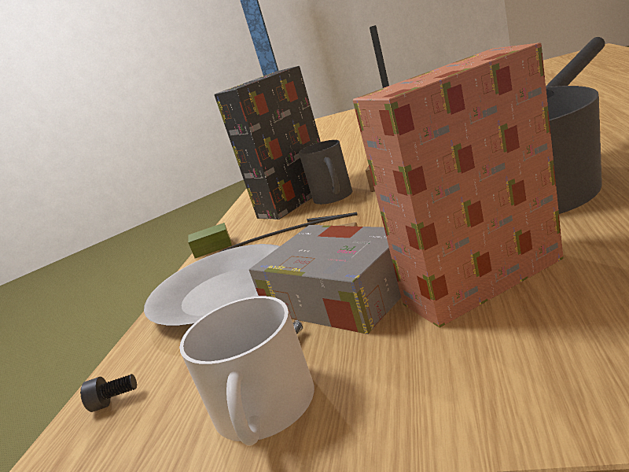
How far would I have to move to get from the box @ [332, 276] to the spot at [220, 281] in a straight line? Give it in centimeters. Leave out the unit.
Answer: 25.1
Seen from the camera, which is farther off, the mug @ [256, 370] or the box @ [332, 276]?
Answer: box
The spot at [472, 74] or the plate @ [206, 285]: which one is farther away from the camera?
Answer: plate @ [206, 285]
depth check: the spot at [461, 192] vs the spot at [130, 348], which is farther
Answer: spot at [130, 348]
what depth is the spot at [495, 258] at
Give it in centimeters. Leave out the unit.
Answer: 46.8
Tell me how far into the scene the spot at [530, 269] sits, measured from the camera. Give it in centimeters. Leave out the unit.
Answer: 49.0
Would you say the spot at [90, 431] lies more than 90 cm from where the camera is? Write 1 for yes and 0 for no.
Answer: 0
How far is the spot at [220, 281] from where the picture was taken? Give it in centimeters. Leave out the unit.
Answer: 68.4
